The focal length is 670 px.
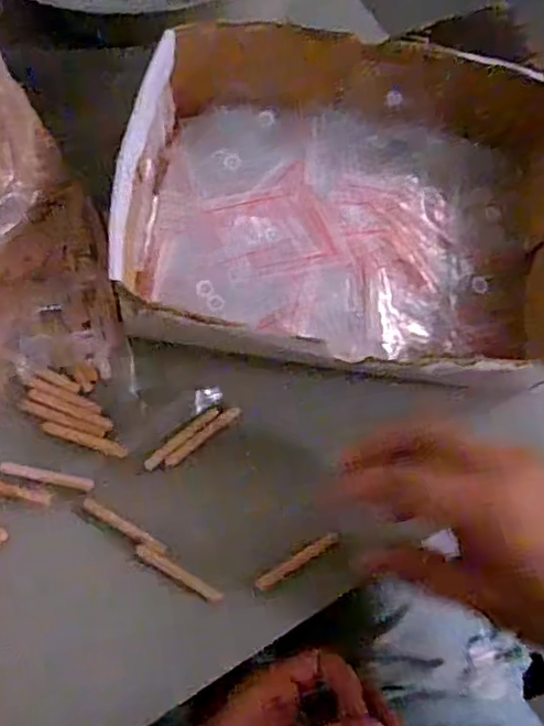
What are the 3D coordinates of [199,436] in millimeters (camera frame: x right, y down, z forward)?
(-39, 40, 359)

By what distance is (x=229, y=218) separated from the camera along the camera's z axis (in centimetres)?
39.1

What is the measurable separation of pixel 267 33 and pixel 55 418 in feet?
0.883

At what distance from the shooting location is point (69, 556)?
0.335 metres

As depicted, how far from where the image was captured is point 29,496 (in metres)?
0.339

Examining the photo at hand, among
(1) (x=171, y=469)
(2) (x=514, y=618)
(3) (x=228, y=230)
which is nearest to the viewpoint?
(2) (x=514, y=618)

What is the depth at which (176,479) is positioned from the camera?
1.156 ft

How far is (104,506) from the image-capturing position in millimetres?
343

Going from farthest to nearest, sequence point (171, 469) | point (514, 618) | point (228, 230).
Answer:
1. point (228, 230)
2. point (171, 469)
3. point (514, 618)

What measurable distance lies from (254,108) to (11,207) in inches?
6.31

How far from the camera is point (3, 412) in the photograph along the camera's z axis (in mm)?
351

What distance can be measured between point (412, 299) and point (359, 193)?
71mm

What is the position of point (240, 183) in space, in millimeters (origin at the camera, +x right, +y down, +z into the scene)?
(-19, -106, 399)

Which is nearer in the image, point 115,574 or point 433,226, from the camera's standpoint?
point 115,574

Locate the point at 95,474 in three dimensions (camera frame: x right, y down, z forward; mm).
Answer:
(-94, 59, 348)

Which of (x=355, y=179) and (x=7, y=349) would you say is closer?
(x=7, y=349)

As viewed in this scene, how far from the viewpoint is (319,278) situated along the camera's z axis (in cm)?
38.7

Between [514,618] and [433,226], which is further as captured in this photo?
[433,226]

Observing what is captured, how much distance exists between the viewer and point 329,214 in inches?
15.62

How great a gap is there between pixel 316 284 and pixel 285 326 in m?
0.032

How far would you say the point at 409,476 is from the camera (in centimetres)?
34.0

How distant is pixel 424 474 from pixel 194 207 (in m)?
0.198

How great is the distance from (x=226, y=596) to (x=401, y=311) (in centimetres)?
18.4
